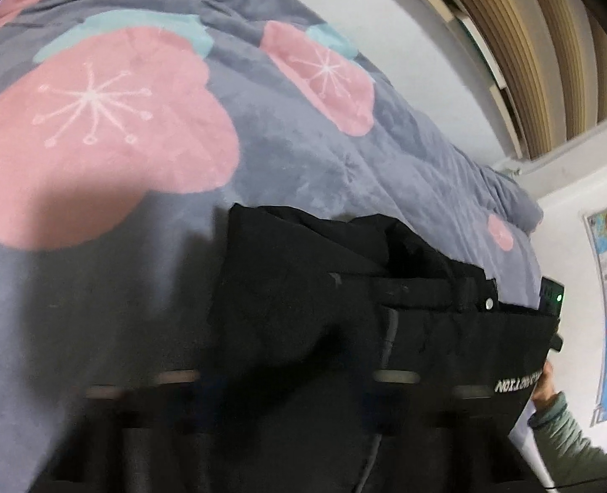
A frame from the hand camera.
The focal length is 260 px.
From this vantage point, how far off is the grey blanket seen at (x=295, y=161)?
232 mm.
From this vantage point, how far off is pixel (x=237, y=120)?
204 mm.
From this vantage point, how far off is pixel (x=463, y=76)?
435 mm.
